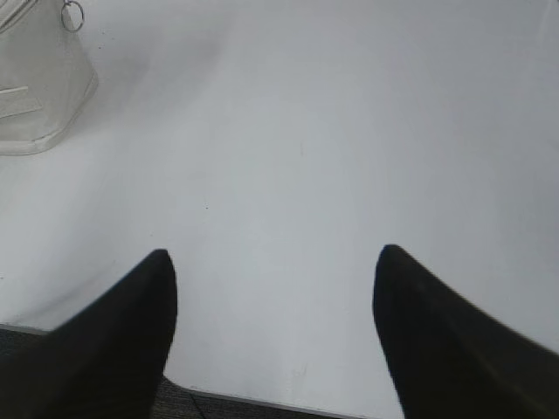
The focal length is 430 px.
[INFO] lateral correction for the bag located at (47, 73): left
